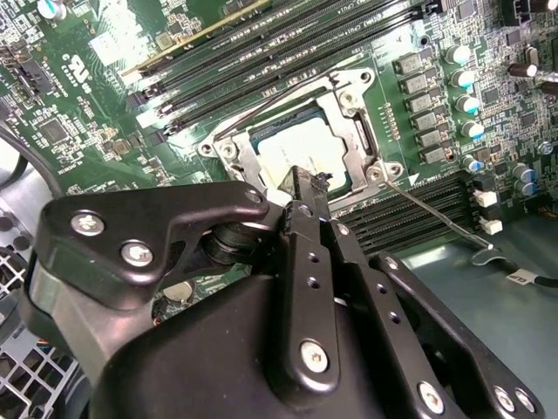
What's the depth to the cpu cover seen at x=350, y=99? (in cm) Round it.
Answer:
18 cm
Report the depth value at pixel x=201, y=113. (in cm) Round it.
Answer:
19 cm
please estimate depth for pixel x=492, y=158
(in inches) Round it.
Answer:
8 in
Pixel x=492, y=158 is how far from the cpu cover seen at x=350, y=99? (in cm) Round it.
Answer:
9 cm
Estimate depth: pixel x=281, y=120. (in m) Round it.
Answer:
0.18 m
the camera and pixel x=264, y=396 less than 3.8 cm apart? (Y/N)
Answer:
N
